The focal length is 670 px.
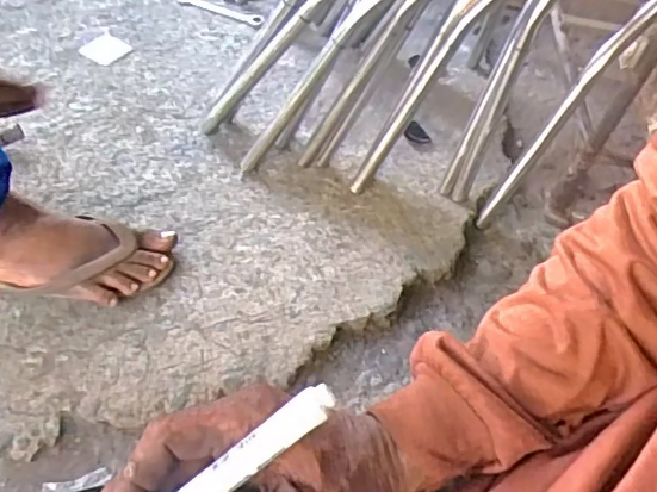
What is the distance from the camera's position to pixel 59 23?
1098 mm

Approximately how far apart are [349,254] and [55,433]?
0.37 meters

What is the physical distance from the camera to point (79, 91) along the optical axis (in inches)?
39.51

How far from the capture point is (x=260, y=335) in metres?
0.75

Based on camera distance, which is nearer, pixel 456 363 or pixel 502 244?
pixel 456 363

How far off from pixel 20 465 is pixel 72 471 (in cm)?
4.6

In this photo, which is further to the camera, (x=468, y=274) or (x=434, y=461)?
(x=468, y=274)

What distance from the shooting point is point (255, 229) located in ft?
2.81

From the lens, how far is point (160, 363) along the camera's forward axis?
71.7 cm

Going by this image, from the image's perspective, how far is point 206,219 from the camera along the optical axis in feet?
2.83

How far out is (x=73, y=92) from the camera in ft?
3.28

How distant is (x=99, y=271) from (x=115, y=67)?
0.43 meters

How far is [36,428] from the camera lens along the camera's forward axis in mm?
667

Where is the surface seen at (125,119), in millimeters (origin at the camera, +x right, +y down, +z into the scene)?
(-290, -181, 971)

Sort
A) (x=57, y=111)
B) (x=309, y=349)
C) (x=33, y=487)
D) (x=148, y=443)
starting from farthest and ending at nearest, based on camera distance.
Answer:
(x=57, y=111) → (x=309, y=349) → (x=33, y=487) → (x=148, y=443)

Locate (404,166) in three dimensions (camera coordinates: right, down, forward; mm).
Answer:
(109, -114, 949)

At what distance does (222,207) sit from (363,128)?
0.25m

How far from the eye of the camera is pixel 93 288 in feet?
2.44

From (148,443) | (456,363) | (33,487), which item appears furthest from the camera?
(33,487)

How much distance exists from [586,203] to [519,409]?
2.394ft

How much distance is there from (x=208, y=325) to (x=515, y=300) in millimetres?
458

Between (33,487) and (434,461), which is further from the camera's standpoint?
(33,487)

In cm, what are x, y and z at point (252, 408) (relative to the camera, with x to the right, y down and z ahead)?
(-3.4, 7.2, 30.5)
